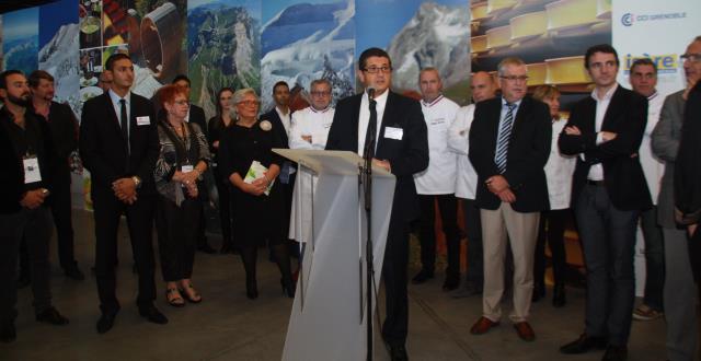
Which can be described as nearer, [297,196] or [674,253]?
[674,253]

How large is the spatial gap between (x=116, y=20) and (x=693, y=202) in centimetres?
849

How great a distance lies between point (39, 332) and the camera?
3781 millimetres

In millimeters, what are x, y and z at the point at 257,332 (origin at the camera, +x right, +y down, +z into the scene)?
(-619, 1015, 3748)

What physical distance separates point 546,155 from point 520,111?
0.32m

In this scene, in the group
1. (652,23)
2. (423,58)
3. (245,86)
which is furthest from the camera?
(245,86)

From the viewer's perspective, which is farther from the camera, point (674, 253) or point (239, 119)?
point (239, 119)

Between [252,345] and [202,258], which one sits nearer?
[252,345]

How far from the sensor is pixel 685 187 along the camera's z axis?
2.44 m

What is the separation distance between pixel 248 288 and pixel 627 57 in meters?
3.51

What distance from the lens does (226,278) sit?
17.3 ft

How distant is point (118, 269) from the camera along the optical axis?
5629 mm

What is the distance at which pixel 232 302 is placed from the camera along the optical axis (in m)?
4.48

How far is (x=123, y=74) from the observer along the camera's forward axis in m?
3.69

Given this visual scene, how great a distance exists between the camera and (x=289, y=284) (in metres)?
4.59

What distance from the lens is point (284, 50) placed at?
22.8 feet

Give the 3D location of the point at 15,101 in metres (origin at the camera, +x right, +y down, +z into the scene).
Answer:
(-2.19, -0.52, 3.67)

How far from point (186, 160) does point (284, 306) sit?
1340 millimetres

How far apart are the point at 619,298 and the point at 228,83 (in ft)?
18.8

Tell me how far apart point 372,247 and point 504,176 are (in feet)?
4.00

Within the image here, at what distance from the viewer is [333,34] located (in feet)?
21.1

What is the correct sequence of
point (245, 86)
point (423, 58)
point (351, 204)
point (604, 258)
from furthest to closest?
1. point (245, 86)
2. point (423, 58)
3. point (604, 258)
4. point (351, 204)

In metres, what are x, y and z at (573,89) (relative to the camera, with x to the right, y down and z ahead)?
(1.87, -0.77, 4.70)
